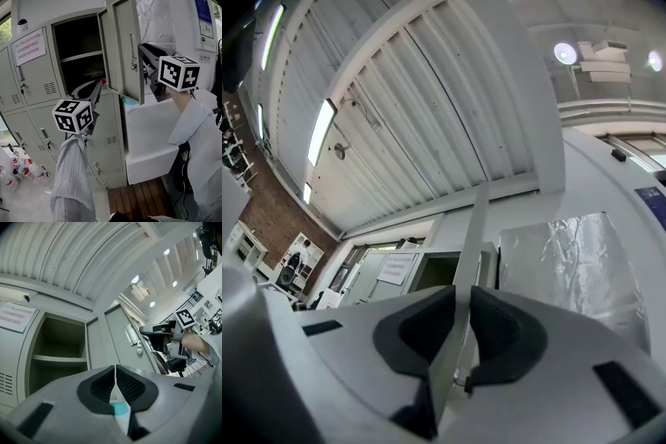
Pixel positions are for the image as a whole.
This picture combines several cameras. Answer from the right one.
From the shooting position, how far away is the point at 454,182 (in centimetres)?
151.6

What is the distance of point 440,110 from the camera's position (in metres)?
0.987

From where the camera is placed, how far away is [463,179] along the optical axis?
56.39 inches

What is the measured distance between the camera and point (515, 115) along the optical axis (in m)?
0.804

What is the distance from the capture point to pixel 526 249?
1.264 feet

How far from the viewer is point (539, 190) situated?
3.192ft

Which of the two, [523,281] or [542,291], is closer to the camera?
[542,291]

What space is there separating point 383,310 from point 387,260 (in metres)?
0.692

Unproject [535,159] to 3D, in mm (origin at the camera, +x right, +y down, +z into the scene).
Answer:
(709, -501, 828)

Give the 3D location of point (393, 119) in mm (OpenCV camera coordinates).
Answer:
(-562, -1060, 1159)

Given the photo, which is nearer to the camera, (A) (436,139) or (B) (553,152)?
(B) (553,152)

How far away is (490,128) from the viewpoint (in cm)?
96.2

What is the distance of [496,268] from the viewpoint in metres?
0.386

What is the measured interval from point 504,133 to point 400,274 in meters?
1.297

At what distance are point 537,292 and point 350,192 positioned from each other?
303.3cm

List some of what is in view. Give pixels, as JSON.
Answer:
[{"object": "open door", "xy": [475, 234]}]

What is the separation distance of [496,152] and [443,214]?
914 mm

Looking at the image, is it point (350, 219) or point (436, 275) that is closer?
point (436, 275)
